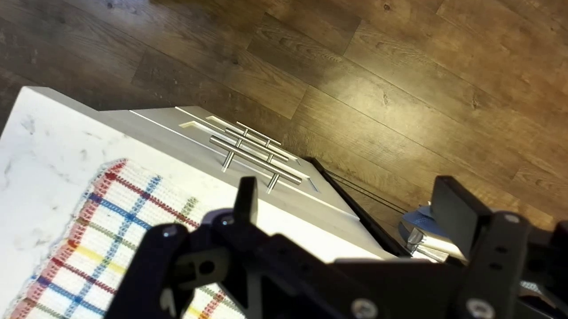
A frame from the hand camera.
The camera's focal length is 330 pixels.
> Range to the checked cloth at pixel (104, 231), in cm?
35.5cm
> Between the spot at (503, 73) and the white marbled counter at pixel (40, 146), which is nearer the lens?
The white marbled counter at pixel (40, 146)
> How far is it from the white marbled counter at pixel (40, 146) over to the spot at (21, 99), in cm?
5.0cm
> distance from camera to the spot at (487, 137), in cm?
135.3cm
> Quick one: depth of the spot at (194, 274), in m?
0.112m
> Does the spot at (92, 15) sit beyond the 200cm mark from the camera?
No
